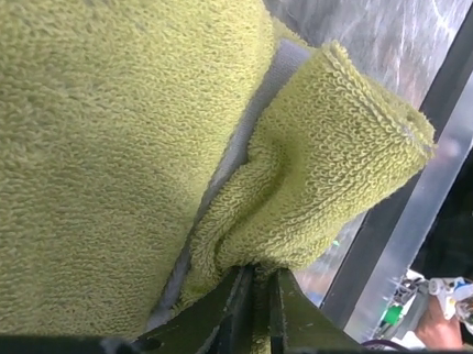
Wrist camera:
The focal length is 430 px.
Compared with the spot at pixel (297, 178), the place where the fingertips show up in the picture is lower.
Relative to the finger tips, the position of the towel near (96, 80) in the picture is higher.
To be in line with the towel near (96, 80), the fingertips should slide 2.8cm to the left.
